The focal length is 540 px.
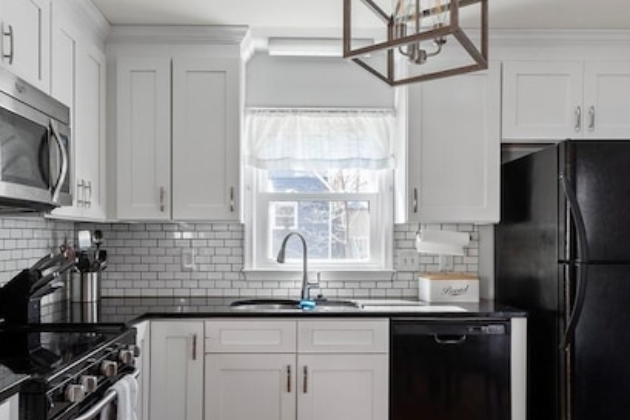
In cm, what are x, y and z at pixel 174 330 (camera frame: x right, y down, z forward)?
(-70, 60, 265)

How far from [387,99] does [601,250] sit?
1524 mm

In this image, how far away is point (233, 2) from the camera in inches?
109

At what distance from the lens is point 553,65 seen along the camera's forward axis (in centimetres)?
317

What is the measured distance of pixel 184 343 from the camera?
2.66 m

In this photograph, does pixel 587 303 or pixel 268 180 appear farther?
pixel 268 180

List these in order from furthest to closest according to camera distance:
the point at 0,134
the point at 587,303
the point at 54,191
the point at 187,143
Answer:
the point at 187,143
the point at 587,303
the point at 54,191
the point at 0,134

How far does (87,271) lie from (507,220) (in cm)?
235

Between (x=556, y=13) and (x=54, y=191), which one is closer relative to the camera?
(x=54, y=191)

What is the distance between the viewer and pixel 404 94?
126 inches

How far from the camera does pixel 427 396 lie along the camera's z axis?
267cm

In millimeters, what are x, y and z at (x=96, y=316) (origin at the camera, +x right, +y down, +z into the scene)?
(-1042, 508, 2543)

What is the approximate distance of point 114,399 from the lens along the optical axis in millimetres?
1833

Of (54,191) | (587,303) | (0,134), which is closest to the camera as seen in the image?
(0,134)

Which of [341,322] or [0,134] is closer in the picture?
[0,134]

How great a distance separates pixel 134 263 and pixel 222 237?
0.55 meters

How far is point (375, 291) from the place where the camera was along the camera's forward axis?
3.32 meters

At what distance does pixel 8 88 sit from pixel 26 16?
549 mm

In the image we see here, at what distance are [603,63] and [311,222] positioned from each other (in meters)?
1.90

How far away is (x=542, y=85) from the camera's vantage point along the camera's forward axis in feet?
10.4

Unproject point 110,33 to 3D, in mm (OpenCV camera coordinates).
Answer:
(-1125, -967, 3020)

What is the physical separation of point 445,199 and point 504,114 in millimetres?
588

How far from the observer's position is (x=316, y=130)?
133 inches
